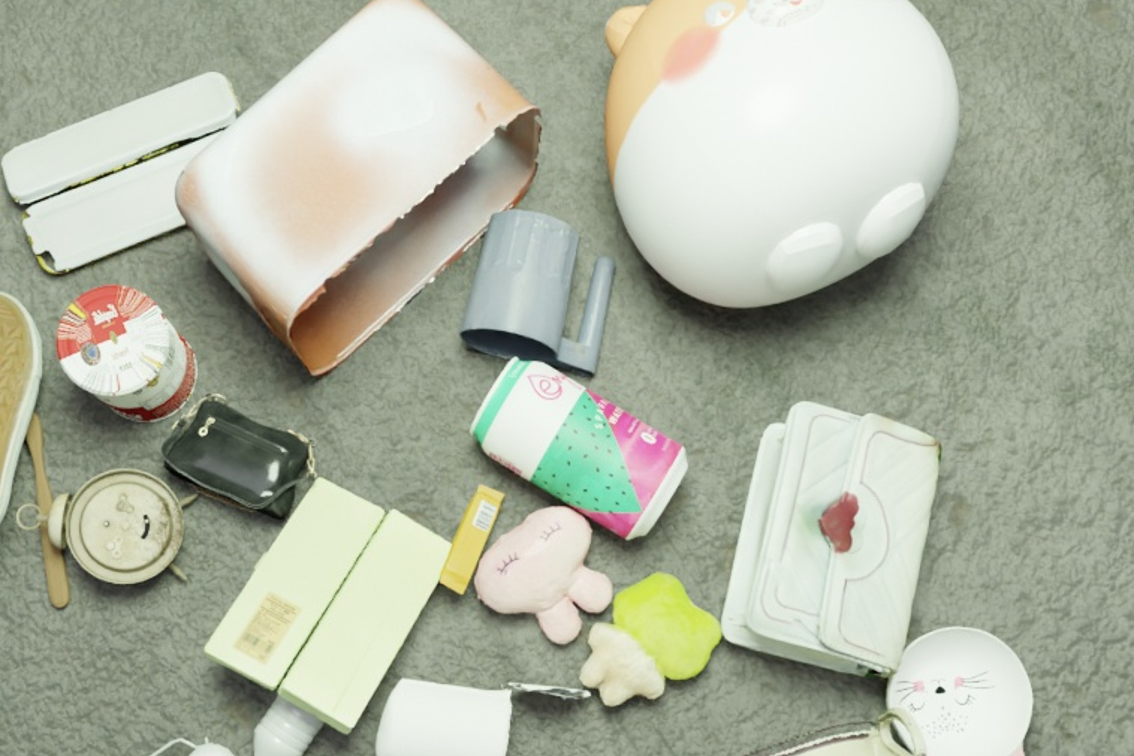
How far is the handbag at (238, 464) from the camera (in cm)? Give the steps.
Opposite edges: (176, 424), (308, 489)
True span ≈ 12.2 cm
Span in pixels = sqrt((308 - 176)^2 + (489 - 424)^2) = 147 px
Focal length ≈ 1370 px
Depth = focal length * true span / span in pixels = 1370 * 12.2 / 147 = 113.7 cm
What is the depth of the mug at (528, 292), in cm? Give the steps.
Opposite edges: (555, 217), (525, 359)
True span ≈ 12.1 cm
Span in pixels = sqrt((555 - 525)^2 + (359 - 217)^2) = 145 px
Depth = focal length * true span / span in pixels = 1370 * 12.1 / 145 = 114.3 cm
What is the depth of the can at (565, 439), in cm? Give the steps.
Opposite edges: (488, 391), (669, 501)
True span ≈ 17.3 cm
Span in pixels = sqrt((669 - 488)^2 + (501 - 391)^2) = 212 px
Depth = focal length * true span / span in pixels = 1370 * 17.3 / 212 = 111.8 cm
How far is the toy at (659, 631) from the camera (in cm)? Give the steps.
Opposite edges: (584, 687), (685, 589)
True span ≈ 11.5 cm
Span in pixels = sqrt((685 - 584)^2 + (687 - 589)^2) = 141 px
Depth = focal length * true span / span in pixels = 1370 * 11.5 / 141 = 111.7 cm
